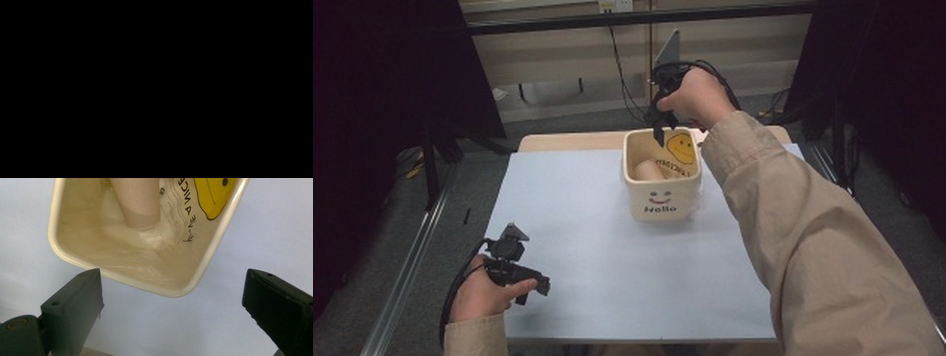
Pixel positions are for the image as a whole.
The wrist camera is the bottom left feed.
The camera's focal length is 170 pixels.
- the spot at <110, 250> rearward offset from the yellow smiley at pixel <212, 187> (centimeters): 5.0
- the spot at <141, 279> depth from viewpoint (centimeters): 19.1
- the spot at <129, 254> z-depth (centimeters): 25.8
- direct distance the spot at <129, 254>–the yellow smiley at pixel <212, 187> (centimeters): 14.2
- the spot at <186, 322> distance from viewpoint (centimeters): 36.6
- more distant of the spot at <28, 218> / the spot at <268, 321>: spot at <28, 218>
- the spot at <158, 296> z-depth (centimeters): 34.6
